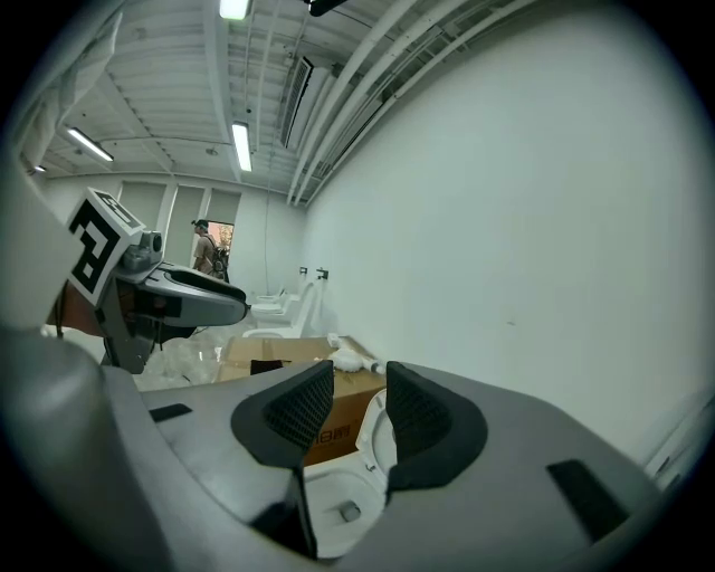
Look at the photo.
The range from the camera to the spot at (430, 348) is 64.5 centimetres.
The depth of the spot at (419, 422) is 6.3 centimetres.
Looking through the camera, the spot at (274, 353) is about 80.4 centimetres away.
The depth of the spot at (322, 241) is 215.7 centimetres.
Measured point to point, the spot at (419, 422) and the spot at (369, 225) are 122.6 centimetres apart.
